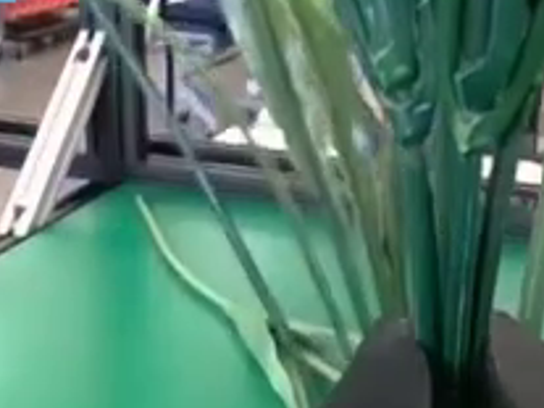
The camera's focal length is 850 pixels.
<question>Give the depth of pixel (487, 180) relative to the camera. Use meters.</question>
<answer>0.093 m</answer>
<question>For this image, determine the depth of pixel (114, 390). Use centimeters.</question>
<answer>38.3 cm</answer>
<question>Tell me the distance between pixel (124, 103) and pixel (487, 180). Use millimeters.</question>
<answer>541 mm</answer>
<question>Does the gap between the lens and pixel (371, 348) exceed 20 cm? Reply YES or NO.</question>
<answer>NO</answer>
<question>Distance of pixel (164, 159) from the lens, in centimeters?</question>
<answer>63.5 cm</answer>
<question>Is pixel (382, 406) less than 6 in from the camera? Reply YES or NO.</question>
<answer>YES</answer>
